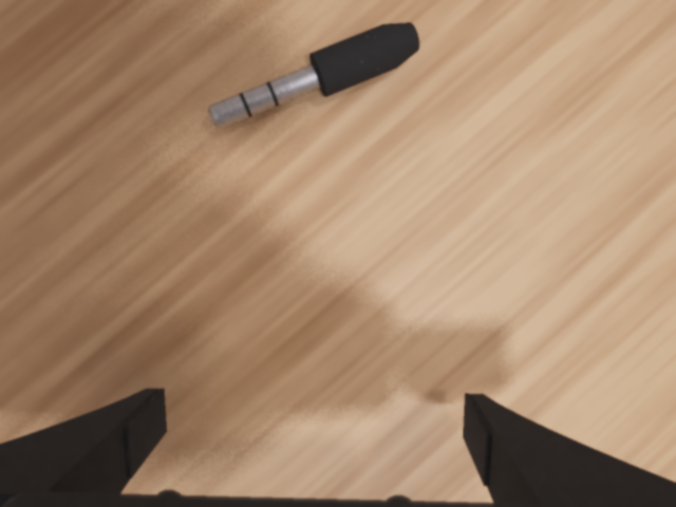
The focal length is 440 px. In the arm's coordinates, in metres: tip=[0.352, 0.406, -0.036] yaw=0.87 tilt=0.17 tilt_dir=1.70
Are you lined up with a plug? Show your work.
Plug: pixel (325, 72)
Where the gripper would land: (312, 399)
Error right in the picture: about 0.004 m
Error up in the picture: about 0.087 m
Picture right, in the arm's axes = (cos(yaw), sin(yaw)) = (cos(0.87), sin(0.87)) = (0.645, 0.764)
Picture up, in the arm's axes = (-sin(yaw), cos(yaw)) = (-0.764, 0.645)
Move = error right * picture right + error up * picture up = 0.004 * (0.645, 0.764) + 0.087 * (-0.764, 0.645) = (-0.064, 0.059) m
New position = tip + move = (0.352, 0.406) + (-0.064, 0.059) = (0.288, 0.465) m
Distance to move = sqrt((-0.064)^2 + 0.059^2) = 0.087 m
Lined up (within 0.02 m)? 0.087 >= 0.02, so no
